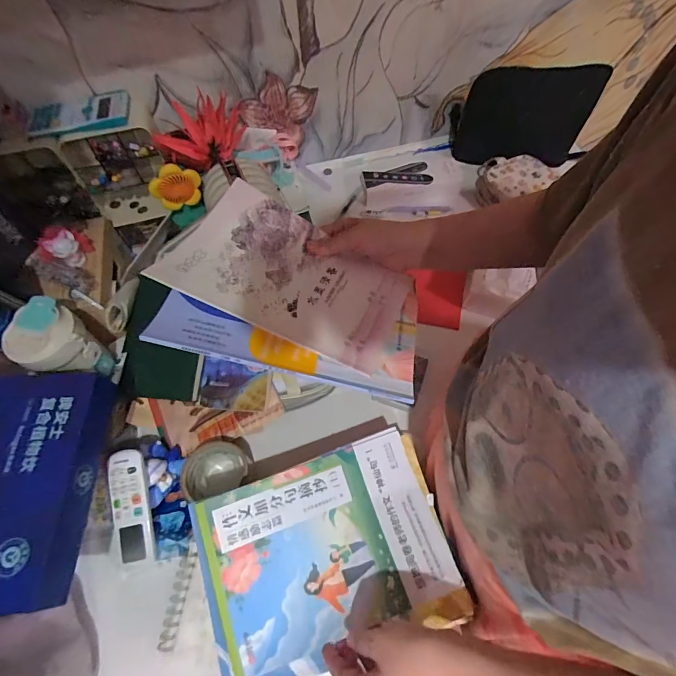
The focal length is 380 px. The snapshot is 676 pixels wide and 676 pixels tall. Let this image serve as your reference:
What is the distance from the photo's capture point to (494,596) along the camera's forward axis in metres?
0.386

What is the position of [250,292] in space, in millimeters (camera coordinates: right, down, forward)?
(-91, -47, 398)

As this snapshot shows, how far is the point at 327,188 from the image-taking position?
79.9cm

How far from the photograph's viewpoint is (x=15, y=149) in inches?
23.30

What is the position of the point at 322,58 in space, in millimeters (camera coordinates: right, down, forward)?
(-27, -490, 670)

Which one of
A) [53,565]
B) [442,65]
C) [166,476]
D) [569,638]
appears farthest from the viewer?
[442,65]

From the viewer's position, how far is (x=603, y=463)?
0.209m

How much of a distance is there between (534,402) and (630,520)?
8.6 cm

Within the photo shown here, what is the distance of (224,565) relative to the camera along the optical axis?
0.428 metres

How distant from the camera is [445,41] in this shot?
69.8 centimetres

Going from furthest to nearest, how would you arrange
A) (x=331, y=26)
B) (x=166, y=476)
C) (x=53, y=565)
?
(x=331, y=26), (x=166, y=476), (x=53, y=565)

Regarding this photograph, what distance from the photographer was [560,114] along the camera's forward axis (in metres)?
0.731

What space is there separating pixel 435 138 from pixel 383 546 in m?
0.822

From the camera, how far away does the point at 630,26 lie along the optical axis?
30.20 inches

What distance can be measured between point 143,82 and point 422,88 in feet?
1.668

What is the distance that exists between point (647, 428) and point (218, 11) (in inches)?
29.10

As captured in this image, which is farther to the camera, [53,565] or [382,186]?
[382,186]

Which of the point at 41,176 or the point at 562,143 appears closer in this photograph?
the point at 41,176

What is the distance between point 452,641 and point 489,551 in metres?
0.079

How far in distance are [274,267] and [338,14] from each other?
47.7 centimetres

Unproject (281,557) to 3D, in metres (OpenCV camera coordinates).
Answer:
(-0.065, 0.252, 0.439)

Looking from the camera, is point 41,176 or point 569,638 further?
point 41,176

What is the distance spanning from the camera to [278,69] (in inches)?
26.36
